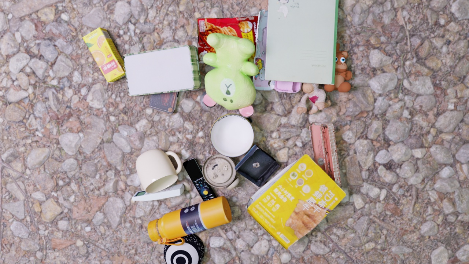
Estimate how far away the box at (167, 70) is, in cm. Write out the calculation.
Endpoints: (125, 75), (198, 66)
True size ≈ 19.2 cm
Apparent size = √((198 − 125)² + (75 − 66)²) = 74 px
Focal length ≈ 340 px
Depth = focal length × true size / apparent size = 340 × 19.2 / 74 = 88.2 cm
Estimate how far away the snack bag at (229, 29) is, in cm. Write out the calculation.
Endpoints: (197, 37), (255, 37)
True size ≈ 15.3 cm
Apparent size = 255 − 197 = 58 px
Depth = focal length × true size / apparent size = 340 × 15.3 / 58 = 89.7 cm
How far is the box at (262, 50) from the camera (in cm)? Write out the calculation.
Endpoints: (259, 11), (297, 92)
True size ≈ 23.4 cm
Apparent size = √((297 − 259)² + (92 − 11)²) = 89 px
Depth = focal length × true size / apparent size = 340 × 23.4 / 89 = 89.4 cm
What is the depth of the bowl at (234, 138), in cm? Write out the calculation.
Endpoints: (210, 135), (254, 135)
True size ≈ 12.0 cm
Apparent size = 254 − 210 = 44 px
Depth = focal length × true size / apparent size = 340 × 12.0 / 44 = 92.7 cm
